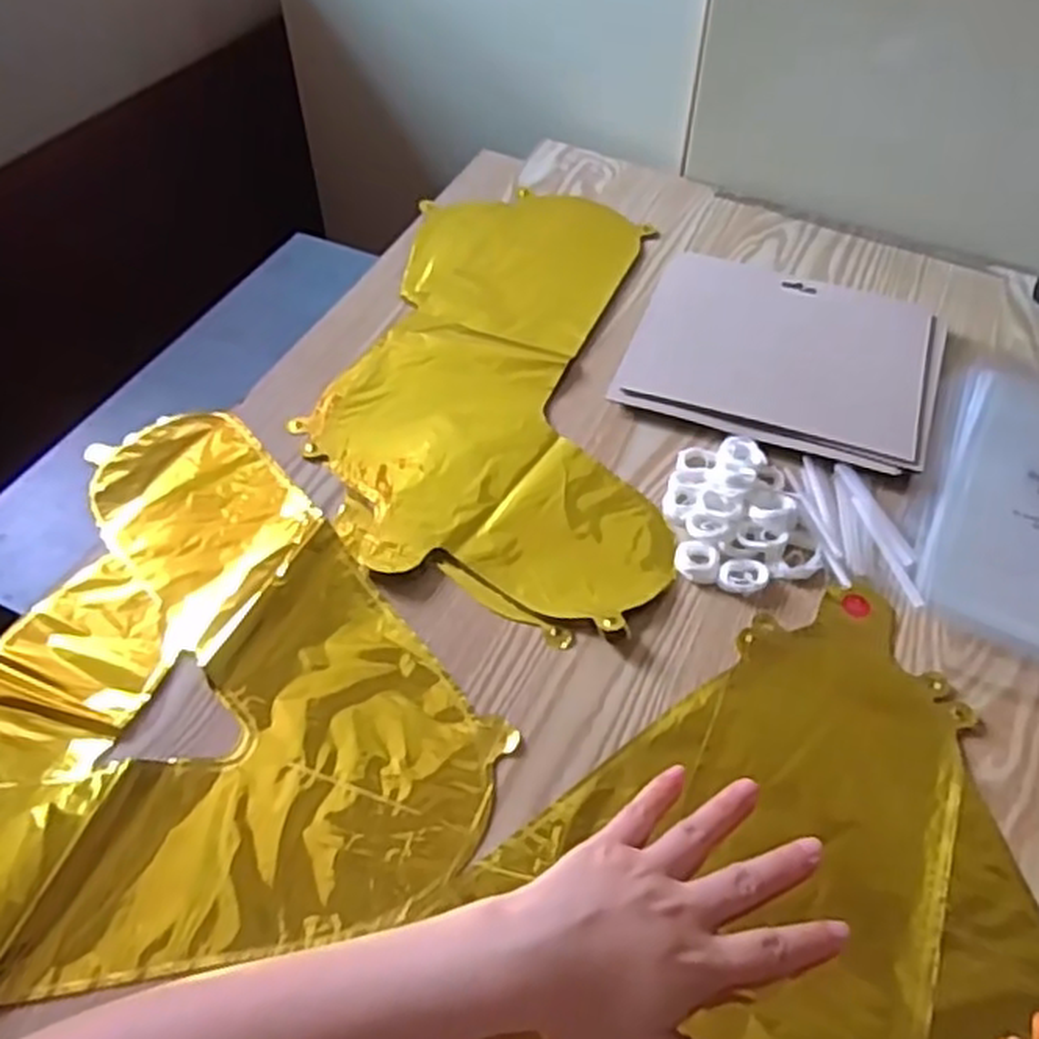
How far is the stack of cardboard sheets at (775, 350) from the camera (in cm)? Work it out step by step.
Edges: (639, 321), (936, 398)
Actual size ≈ 21.8 cm
Apparent size = √((936 − 639)² + (398 − 321)²) = 307 px
Focal length ≈ 880 px
Distance = focal length × actual size / apparent size = 880 × 21.8 / 307 = 62.5 cm
